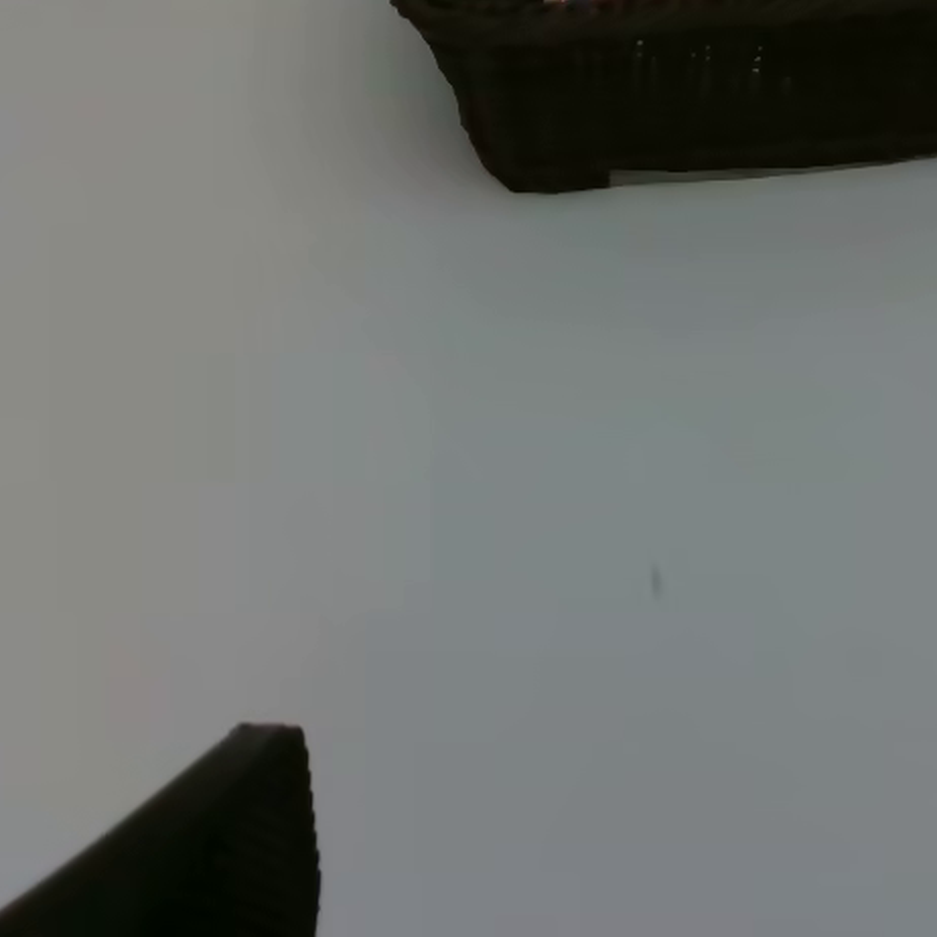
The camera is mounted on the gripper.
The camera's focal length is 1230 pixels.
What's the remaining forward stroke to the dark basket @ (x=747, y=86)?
0.41 m in the pointing direction.
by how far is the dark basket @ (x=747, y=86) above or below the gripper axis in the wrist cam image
0.02 m up.
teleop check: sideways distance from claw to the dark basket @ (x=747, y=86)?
From here, 0.04 m right.
